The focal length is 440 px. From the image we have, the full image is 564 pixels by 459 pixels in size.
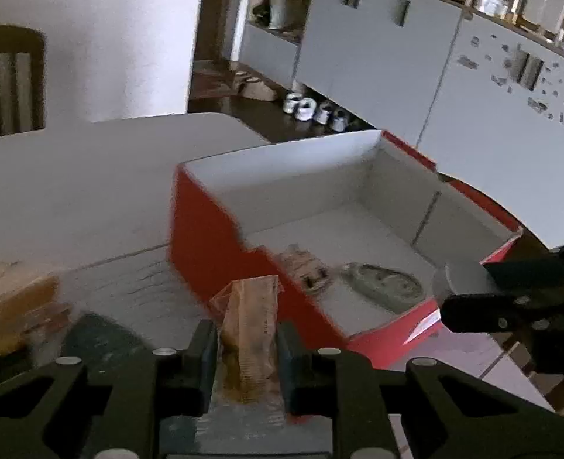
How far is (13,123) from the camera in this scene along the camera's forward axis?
103.6 cm

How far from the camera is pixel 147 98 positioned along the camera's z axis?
52.61 inches

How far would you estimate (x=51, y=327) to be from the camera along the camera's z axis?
12.13 inches

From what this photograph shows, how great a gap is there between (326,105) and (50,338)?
2500 millimetres

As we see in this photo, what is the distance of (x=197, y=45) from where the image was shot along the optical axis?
3078 millimetres

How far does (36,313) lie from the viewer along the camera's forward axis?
0.934 ft

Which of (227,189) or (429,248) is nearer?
(227,189)

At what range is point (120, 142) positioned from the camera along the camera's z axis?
572 millimetres

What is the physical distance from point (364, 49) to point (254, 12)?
3.647 ft

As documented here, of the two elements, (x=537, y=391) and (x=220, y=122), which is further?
(x=220, y=122)

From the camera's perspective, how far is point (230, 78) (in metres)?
2.96

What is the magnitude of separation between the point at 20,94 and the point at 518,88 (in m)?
1.87

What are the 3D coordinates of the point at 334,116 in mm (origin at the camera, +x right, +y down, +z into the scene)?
(329, -688, 2600)

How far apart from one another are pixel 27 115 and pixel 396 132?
5.783 ft

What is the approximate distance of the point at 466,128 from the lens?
187.9 centimetres

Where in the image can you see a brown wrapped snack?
[250,322]

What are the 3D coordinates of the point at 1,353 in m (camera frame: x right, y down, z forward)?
(-0.195, 0.089, 0.253)

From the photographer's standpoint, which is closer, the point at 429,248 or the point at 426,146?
the point at 429,248
